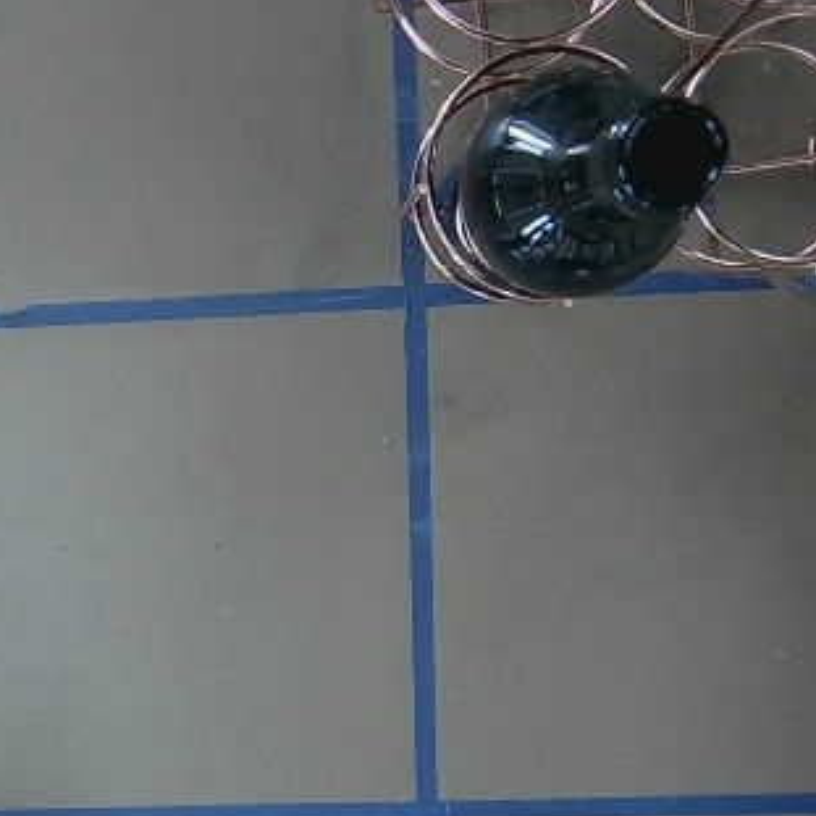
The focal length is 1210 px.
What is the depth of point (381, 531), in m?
0.553
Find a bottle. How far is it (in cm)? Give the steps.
Location: (578, 184)
Opposite edges: (490, 115), (673, 242)
Size in pixels = sqrt((673 - 490)^2 + (242 - 115)^2) = 223 px
True size: about 6.9 cm
Depth = focal length * true size / size in pixels = 1210 * 6.9 / 223 = 37.4 cm
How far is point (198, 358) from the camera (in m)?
0.549
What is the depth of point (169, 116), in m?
0.537
